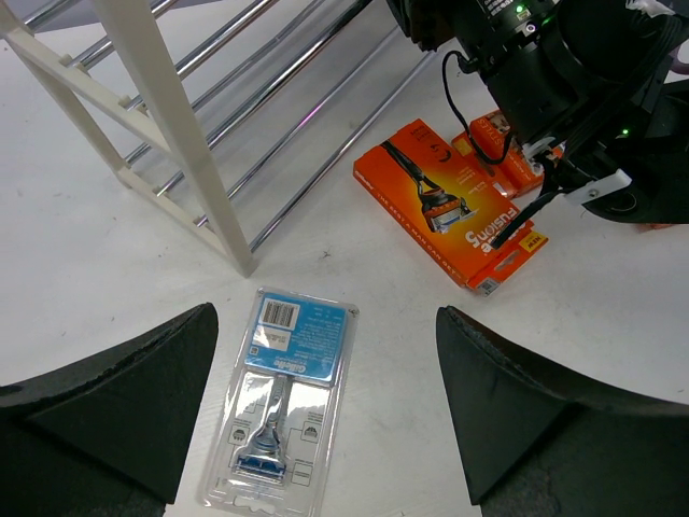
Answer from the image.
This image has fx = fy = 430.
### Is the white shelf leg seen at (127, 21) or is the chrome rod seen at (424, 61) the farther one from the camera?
chrome rod

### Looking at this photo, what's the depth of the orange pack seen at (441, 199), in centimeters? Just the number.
44.1

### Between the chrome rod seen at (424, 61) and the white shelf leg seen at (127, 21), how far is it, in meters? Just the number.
0.452

